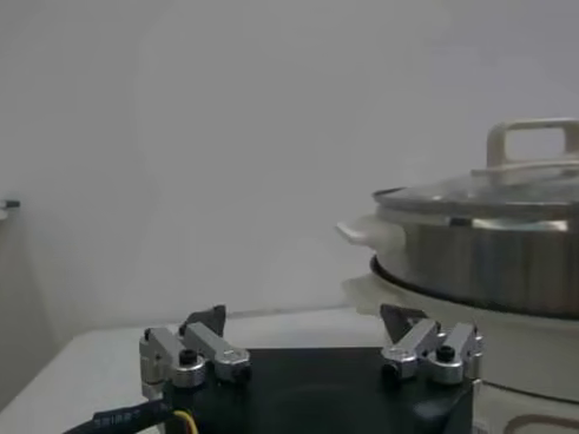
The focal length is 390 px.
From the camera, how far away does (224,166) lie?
66.7 centimetres

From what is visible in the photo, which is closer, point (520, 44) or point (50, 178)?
point (50, 178)

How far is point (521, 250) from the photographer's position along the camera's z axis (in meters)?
0.249

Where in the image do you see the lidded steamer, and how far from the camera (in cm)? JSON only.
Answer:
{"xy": [518, 255], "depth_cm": 25.0}

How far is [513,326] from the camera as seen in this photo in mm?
257

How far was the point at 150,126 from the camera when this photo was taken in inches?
25.43

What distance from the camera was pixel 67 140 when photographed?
63.4 centimetres

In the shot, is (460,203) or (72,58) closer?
(460,203)

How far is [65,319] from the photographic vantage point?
664mm

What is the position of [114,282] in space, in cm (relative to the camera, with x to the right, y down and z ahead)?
(-30.4, 11.4, 66.7)

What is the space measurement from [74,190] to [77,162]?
47mm

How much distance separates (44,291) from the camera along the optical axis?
0.655m

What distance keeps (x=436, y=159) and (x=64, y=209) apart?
652 mm

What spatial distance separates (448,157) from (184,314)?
1.802 ft

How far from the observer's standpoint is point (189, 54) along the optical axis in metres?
0.638

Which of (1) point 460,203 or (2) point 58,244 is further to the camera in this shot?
(2) point 58,244

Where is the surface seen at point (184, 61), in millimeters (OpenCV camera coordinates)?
(-173, -255, 638)

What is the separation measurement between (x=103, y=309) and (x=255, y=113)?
0.431 meters
